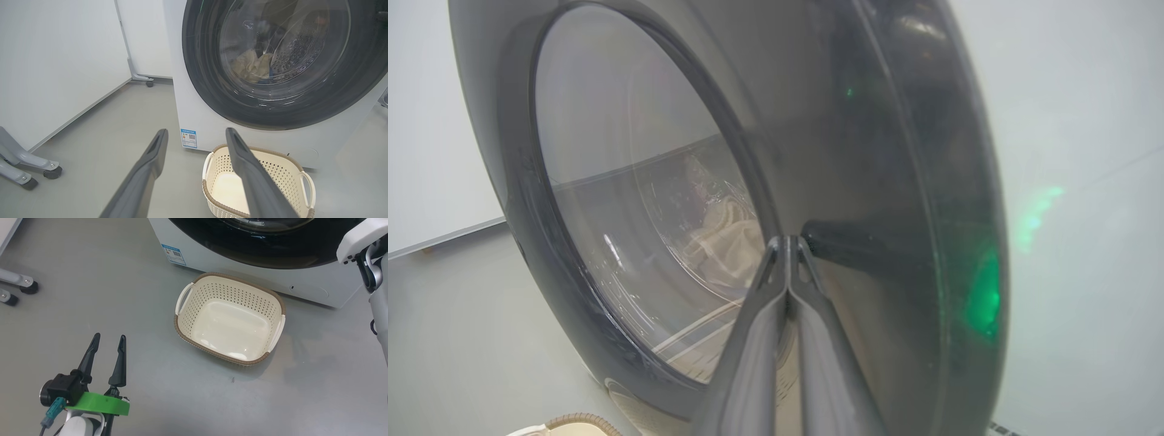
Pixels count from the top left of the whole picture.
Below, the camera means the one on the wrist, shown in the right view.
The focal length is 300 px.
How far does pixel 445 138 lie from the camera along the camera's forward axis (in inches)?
27.08
